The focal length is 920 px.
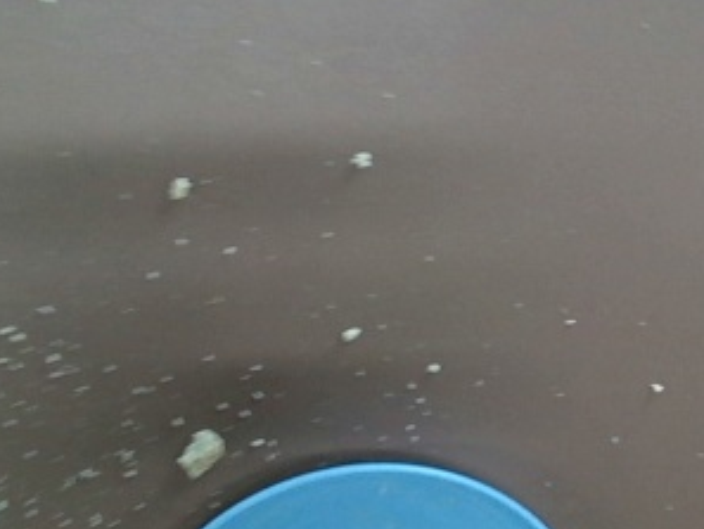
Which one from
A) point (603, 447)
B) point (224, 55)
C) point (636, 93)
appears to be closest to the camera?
point (224, 55)

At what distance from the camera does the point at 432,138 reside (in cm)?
35.1

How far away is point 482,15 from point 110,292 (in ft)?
0.570

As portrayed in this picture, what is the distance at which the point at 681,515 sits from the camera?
40.5 centimetres

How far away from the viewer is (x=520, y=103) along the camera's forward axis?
35.3 cm

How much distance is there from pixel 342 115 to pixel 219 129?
4.6cm

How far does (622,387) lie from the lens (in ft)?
1.268

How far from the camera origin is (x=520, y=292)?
370 mm

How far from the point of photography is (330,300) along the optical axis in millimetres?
360

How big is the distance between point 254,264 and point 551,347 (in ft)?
0.416

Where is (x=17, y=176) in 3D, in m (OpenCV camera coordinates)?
(-0.118, -0.031, 0.334)

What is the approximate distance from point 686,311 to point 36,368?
26.2cm

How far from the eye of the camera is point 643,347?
0.384 meters

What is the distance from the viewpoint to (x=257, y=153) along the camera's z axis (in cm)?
34.4

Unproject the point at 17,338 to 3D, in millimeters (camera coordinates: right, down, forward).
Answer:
(-123, 27, 347)

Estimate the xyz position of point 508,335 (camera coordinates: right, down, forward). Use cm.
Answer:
(6.5, 2.9, 37.4)

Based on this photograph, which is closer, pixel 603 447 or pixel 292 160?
pixel 292 160

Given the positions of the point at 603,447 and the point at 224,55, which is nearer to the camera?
the point at 224,55

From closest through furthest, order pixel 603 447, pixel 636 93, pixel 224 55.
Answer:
pixel 224 55
pixel 636 93
pixel 603 447

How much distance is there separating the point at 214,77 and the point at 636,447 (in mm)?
235

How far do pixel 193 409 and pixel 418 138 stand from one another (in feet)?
0.447

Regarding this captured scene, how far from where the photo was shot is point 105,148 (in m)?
0.336
